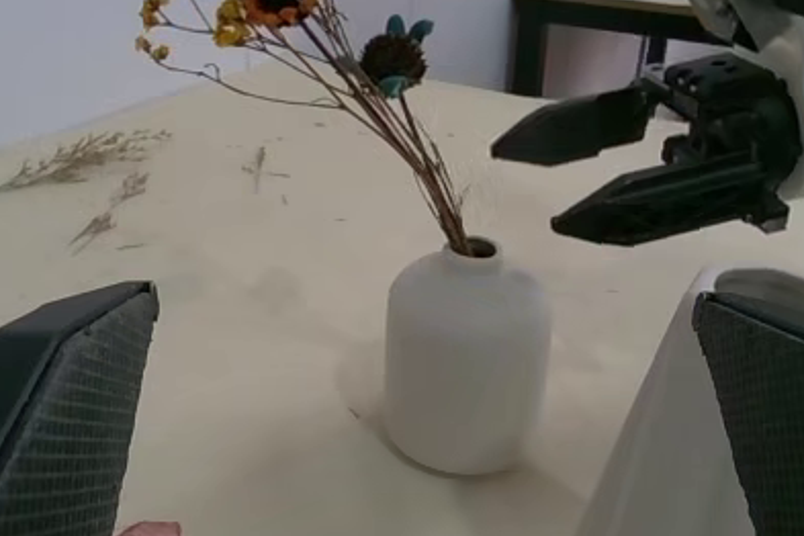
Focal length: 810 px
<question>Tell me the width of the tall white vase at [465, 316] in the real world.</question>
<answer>The true width of the tall white vase at [465, 316] is 67mm.</answer>
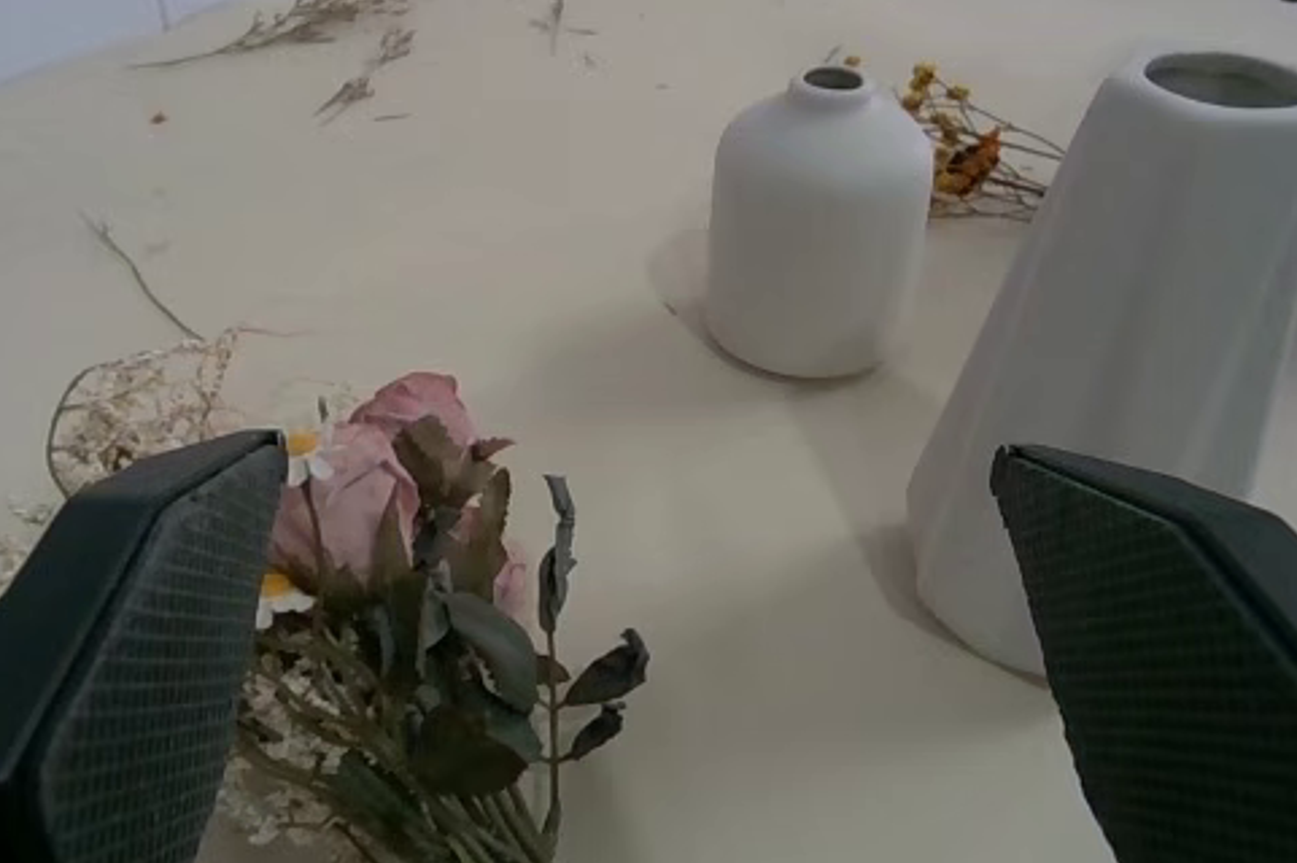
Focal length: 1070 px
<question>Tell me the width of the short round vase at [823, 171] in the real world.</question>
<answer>The true width of the short round vase at [823, 171] is 68mm.</answer>
